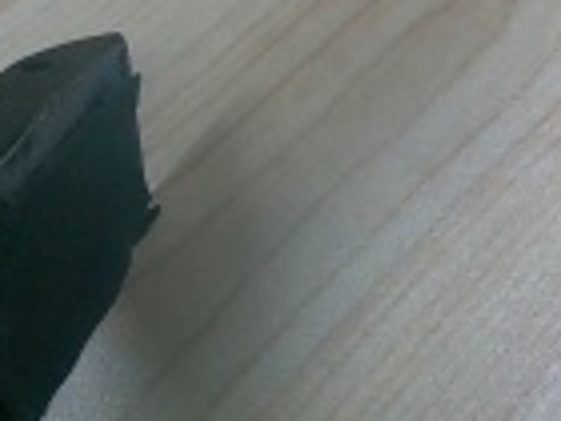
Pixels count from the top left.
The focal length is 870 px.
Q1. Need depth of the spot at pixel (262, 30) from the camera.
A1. ~11.7 centimetres

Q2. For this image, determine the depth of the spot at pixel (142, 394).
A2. ~10.6 centimetres

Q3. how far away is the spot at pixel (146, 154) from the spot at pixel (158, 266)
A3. ~1.5 centimetres

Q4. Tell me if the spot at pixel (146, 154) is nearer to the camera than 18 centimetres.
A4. Yes

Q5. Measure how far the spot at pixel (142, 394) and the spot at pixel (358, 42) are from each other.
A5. ~5.1 centimetres

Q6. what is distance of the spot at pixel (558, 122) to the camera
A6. ~10.8 centimetres

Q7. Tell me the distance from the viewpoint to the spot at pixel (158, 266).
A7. ~11.0 centimetres

